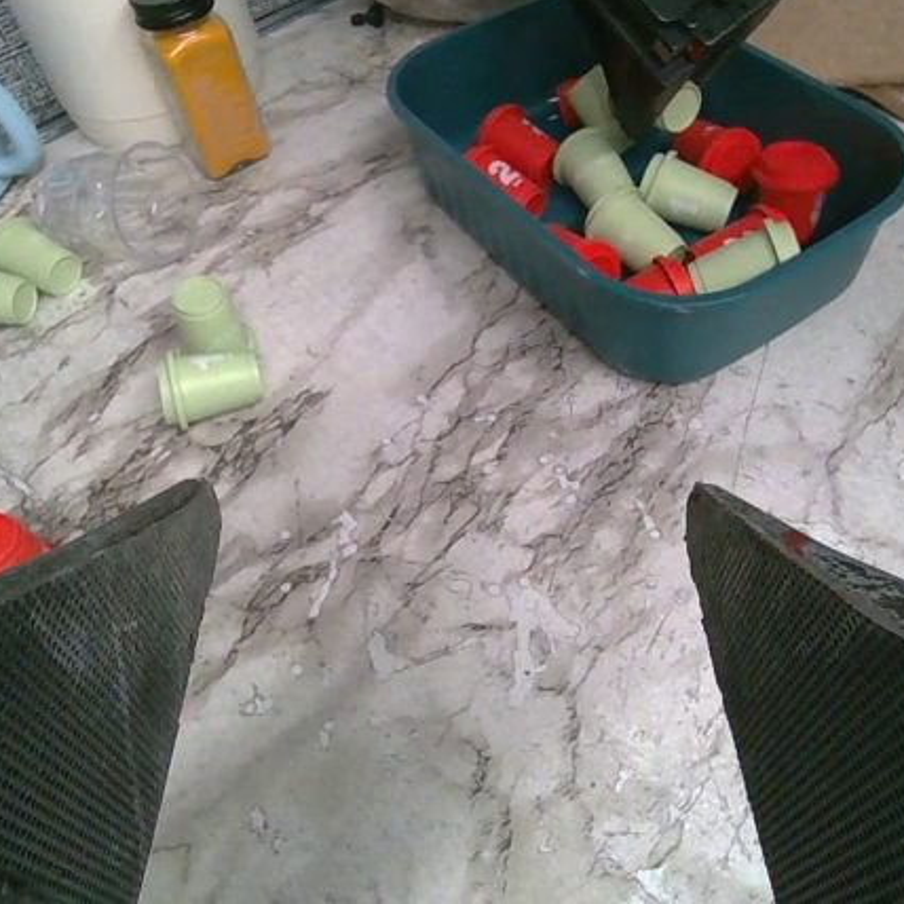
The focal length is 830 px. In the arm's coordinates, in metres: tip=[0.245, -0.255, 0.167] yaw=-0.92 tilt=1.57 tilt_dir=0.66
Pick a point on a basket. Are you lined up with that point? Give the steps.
Basket: pixel (681, 339)
Where the gripper would land if lowered vertically: (490, 763)
Gap right in the picture ≈ 0.083 m
Gap up in the picture ≈ 0.147 m
Picture right, in the arm's axes = (cos(yaw), sin(yaw)) = (cos(-0.92), sin(-0.92)) = (0.606, -0.796)
Picture up, in the arm's axes = (-sin(yaw), cos(yaw)) = (0.796, 0.606)
Move = gap right · picture right + gap up · picture up = 0.083 · (0.606, -0.796) + 0.147 · (0.796, 0.606) = (0.167, 0.023) m
New position = tip + move = (0.245, -0.255) + (0.167, 0.023) = (0.412, -0.232) m
Distance to move = √(0.167² + 0.023²) = 0.169 m
Lined up (within 0.02 m)? 0.169 ≥ 0.02, so no
